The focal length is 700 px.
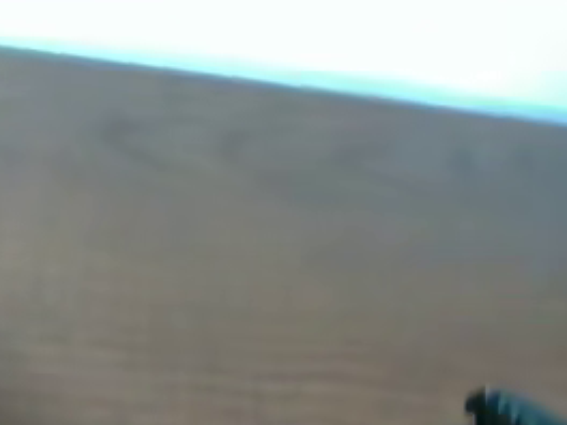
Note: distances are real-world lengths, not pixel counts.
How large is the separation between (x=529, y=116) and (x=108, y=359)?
60.2 centimetres

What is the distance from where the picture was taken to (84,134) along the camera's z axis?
1.462 feet

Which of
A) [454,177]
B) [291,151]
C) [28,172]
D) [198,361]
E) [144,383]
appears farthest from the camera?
[454,177]

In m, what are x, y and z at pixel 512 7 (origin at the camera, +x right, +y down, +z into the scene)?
(0.210, -0.193, 0.687)

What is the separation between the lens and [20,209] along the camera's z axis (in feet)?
1.227

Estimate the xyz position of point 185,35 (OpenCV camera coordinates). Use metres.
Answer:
(-0.081, -0.146, 0.565)

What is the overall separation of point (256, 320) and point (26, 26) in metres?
0.290

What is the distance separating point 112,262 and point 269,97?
0.839ft

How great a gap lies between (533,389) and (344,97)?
296mm

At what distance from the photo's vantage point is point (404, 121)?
2.162 feet

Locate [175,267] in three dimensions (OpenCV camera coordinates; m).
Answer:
(-0.063, 0.031, 0.398)

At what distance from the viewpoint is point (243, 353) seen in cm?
37.6

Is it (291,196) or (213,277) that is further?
(291,196)

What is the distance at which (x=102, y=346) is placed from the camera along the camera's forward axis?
0.337 metres

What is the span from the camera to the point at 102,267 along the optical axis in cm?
37.3

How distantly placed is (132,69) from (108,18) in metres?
0.045

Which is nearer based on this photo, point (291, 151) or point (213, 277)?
point (213, 277)

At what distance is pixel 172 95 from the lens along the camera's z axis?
20.69 inches

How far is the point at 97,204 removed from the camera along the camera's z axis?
1.329 feet

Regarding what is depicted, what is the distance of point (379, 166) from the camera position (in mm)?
581

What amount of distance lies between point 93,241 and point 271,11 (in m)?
0.289

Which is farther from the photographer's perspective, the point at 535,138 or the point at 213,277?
the point at 535,138

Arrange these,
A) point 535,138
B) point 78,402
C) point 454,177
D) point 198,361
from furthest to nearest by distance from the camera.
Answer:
point 535,138 → point 454,177 → point 198,361 → point 78,402
